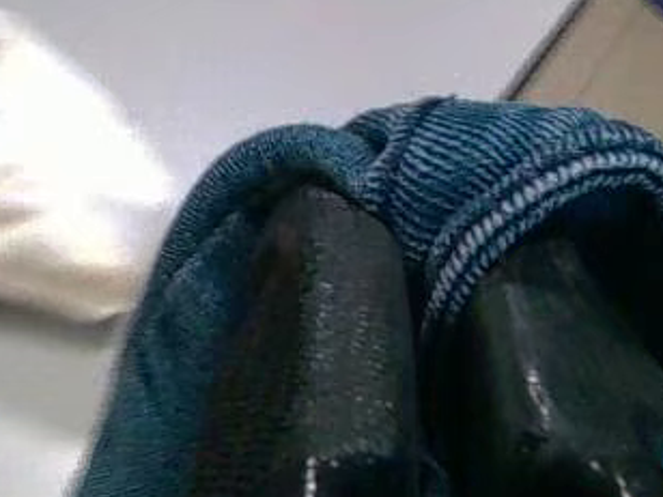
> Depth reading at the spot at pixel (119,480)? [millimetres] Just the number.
113
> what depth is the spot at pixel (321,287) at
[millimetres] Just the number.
68
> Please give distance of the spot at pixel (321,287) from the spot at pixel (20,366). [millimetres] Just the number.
219
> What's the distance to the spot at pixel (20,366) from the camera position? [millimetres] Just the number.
264
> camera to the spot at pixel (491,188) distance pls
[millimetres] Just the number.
74
